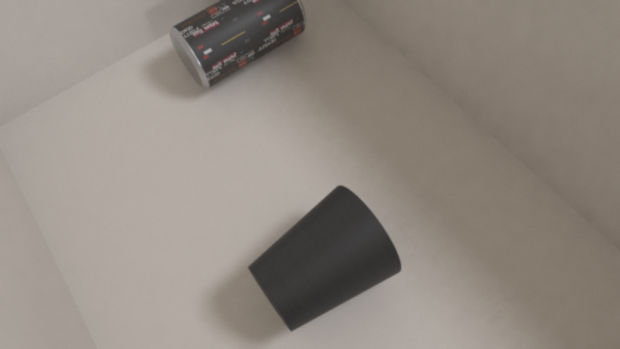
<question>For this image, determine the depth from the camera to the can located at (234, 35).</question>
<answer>50.1 centimeters</answer>
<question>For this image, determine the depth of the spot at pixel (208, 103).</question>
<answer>53.5 centimeters</answer>
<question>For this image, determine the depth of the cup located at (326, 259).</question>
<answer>36.8 centimeters</answer>
